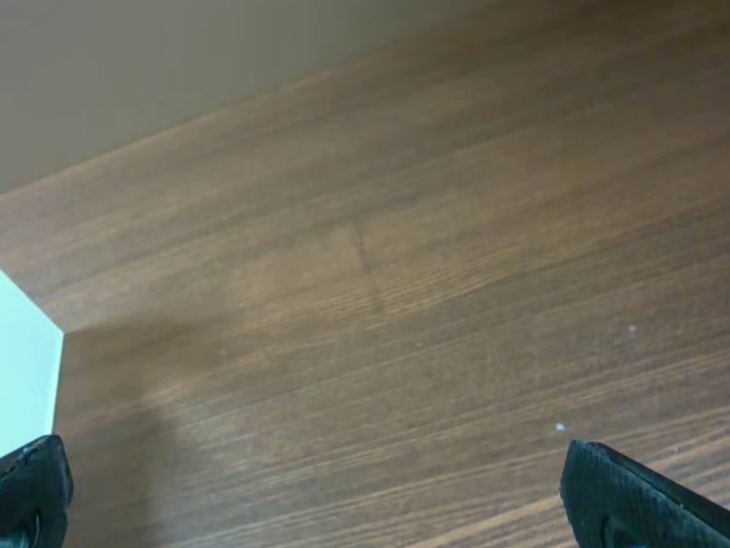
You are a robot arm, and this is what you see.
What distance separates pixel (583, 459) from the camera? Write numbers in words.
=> Nine centimetres.
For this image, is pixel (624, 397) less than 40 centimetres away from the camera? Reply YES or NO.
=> YES.
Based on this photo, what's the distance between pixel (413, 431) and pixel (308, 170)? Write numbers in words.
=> Twenty-six centimetres.
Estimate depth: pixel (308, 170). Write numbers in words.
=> Forty-four centimetres.
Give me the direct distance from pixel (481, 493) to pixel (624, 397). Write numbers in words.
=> Eight centimetres.
